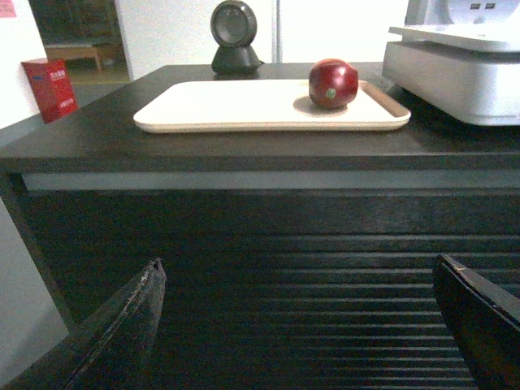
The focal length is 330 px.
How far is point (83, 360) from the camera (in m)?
0.06
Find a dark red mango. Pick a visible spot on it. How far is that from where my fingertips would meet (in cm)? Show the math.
Where the fingertips would meet: pixel (296, 276), depth ≈ 10.0 cm
Dark red mango: pixel (331, 82), depth ≈ 38.1 cm
Forward = object depth - fingertip depth = 38.1 - 10.0 = 28.1 cm
Right of the fingertips ≈ 6.5 cm
Down from the fingertips ≈ -16.3 cm
Straight-line distance = √(forward² + right² + down²) = √(28.1² + 6.5² + (-16.3)²) = 33.1 cm
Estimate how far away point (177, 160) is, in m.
0.30
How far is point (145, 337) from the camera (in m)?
0.09
